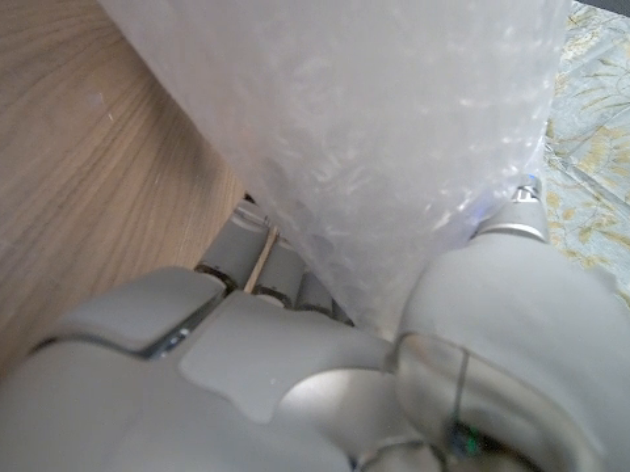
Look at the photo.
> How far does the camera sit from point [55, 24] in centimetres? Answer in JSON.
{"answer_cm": 24.4}
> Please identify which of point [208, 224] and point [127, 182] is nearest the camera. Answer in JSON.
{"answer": "point [127, 182]"}
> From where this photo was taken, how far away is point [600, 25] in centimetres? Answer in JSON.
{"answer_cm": 66.8}
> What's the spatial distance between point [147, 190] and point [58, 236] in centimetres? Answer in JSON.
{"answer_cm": 8.4}
